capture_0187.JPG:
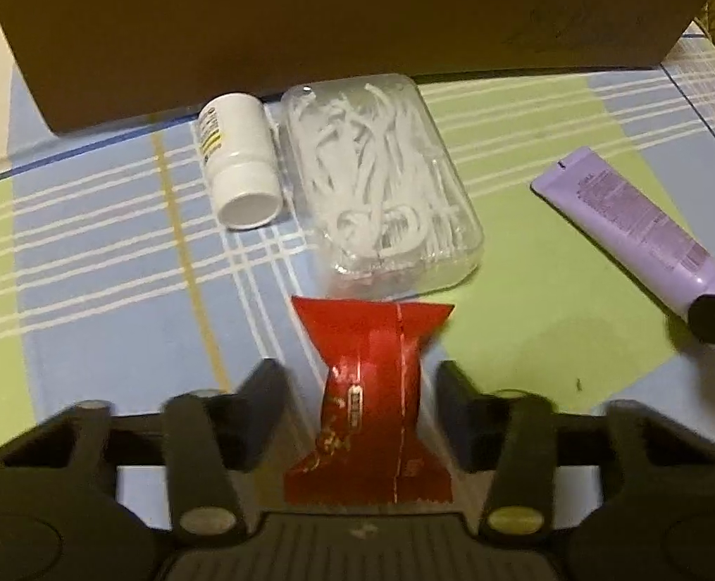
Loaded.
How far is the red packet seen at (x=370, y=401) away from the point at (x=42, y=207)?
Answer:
15.3 cm.
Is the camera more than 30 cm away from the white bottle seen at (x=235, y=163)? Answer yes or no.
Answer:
No.
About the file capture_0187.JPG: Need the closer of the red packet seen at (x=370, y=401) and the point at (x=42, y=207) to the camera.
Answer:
The red packet seen at (x=370, y=401).
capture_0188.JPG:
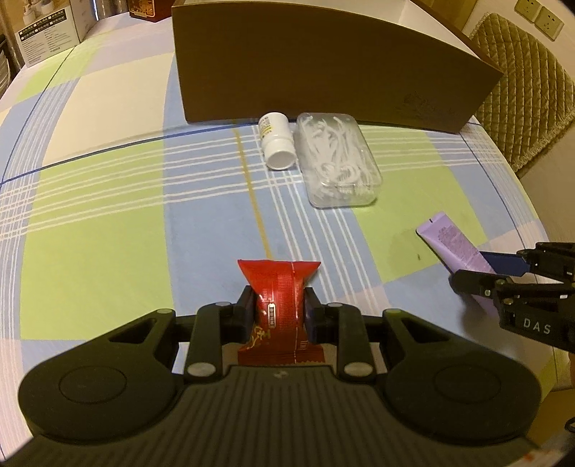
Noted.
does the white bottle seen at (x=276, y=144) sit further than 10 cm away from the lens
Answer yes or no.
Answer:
Yes.
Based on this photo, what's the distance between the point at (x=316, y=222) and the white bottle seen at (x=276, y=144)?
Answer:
6.9 cm.
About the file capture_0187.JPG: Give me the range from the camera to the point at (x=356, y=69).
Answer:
21.4 cm.
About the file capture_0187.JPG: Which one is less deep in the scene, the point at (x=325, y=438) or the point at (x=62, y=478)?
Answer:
The point at (x=62, y=478).
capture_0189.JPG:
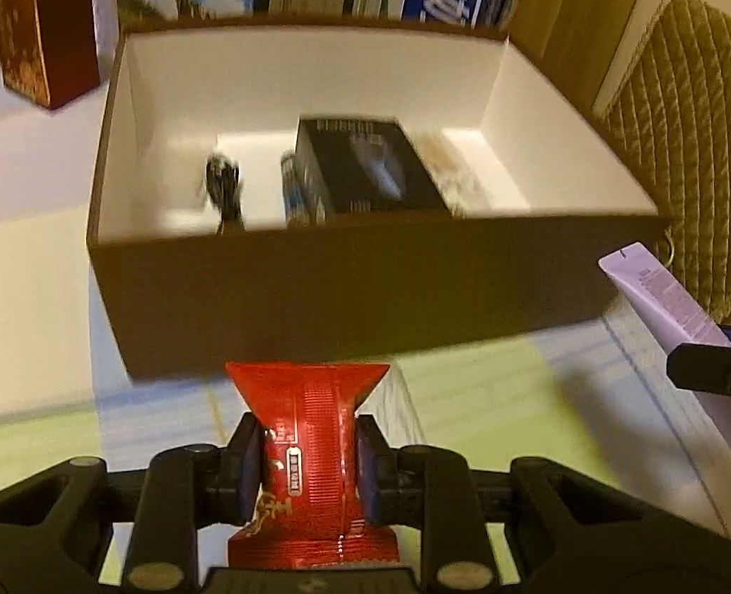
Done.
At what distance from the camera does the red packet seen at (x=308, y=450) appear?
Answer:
13.7 cm.
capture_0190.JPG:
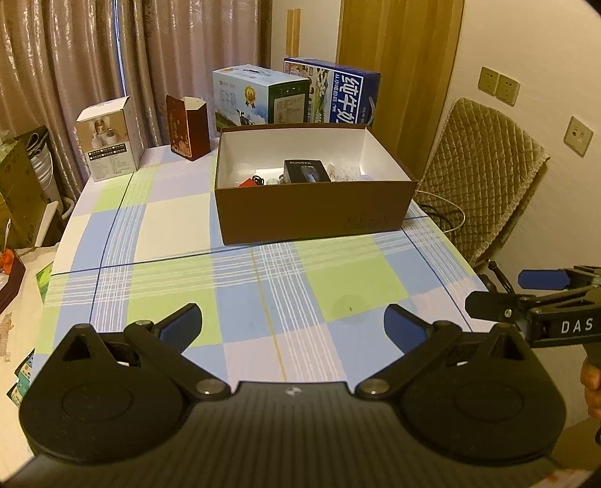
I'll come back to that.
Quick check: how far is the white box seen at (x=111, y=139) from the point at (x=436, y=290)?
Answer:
77.6 cm.
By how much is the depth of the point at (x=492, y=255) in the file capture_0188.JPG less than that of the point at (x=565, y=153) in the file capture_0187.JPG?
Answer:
5.3 cm.
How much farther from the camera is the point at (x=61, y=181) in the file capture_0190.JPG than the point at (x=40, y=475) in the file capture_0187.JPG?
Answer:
122.5 cm.
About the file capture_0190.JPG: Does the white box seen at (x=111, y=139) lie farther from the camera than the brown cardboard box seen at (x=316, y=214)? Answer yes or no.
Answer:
Yes.
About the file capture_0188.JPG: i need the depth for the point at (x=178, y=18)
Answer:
13.4 cm.
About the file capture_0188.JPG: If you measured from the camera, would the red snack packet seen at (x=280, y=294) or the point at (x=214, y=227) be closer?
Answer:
The red snack packet seen at (x=280, y=294).
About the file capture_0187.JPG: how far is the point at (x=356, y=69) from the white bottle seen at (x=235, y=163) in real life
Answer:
7.6 cm.
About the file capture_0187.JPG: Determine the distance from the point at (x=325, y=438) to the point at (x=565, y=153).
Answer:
17.5 cm.
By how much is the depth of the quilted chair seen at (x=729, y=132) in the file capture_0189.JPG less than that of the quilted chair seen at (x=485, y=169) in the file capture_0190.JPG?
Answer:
10.8 cm.
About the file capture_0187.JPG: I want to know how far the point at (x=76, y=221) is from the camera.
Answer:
18.7 cm.
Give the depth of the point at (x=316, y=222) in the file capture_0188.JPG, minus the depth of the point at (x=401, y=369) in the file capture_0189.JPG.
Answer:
-12.9 cm.
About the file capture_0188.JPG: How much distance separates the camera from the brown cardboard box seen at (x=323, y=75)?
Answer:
20.2 cm.
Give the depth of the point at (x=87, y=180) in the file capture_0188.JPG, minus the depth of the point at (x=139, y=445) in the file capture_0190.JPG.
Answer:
15.8 cm.
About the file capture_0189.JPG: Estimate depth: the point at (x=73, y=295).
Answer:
31.7 cm.
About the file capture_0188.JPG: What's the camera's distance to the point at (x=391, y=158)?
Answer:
24.9 cm.
